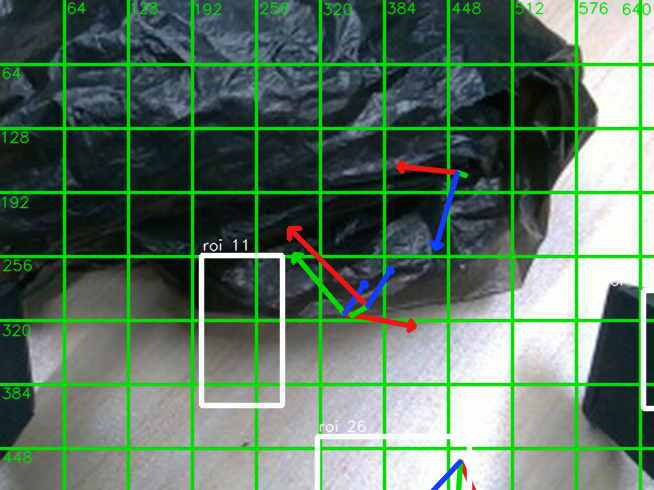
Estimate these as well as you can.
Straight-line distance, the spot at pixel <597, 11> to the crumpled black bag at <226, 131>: 0.123 m.
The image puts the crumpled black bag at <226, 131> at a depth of 0.067 m.
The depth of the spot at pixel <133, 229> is 0.075 m.
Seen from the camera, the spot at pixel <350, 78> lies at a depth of 0.070 m.
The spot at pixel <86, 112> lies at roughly 0.065 m from the camera.
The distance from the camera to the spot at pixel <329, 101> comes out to 0.069 m.
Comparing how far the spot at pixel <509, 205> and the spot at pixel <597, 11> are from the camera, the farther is the spot at pixel <597, 11>.
